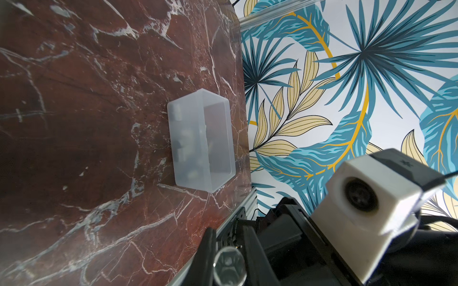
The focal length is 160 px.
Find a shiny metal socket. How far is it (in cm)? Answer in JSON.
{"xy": [229, 266], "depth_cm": 6.6}
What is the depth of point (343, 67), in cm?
62.7
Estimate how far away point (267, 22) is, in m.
0.74
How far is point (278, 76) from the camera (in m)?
0.72
